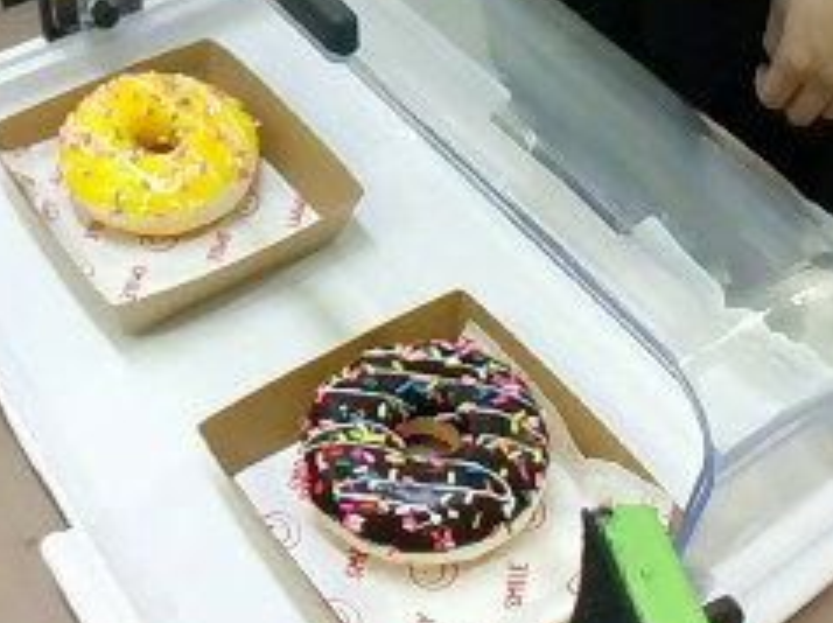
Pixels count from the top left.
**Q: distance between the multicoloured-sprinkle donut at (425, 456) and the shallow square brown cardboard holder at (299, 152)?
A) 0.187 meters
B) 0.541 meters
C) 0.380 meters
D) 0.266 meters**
A)

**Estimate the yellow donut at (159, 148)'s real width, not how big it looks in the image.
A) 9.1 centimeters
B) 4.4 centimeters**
A)

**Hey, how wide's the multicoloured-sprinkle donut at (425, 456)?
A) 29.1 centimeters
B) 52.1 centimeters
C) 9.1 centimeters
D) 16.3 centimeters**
C)

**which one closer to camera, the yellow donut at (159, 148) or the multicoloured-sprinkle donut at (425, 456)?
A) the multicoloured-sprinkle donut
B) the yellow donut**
A)

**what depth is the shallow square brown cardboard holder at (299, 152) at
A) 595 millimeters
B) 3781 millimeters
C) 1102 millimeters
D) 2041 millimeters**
A)

